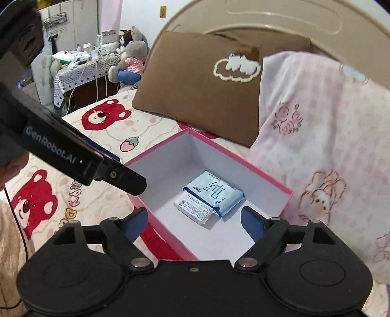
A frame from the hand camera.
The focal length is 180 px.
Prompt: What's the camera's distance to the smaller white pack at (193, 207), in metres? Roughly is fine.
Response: 0.38 metres

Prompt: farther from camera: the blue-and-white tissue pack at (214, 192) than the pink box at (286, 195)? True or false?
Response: true

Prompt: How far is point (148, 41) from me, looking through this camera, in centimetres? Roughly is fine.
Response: 105 centimetres

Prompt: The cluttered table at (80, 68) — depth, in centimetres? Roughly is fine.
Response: 94 centimetres

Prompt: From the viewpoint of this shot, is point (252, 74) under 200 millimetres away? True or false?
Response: false

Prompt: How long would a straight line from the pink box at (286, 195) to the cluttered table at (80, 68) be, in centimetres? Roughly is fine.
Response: 138 centimetres

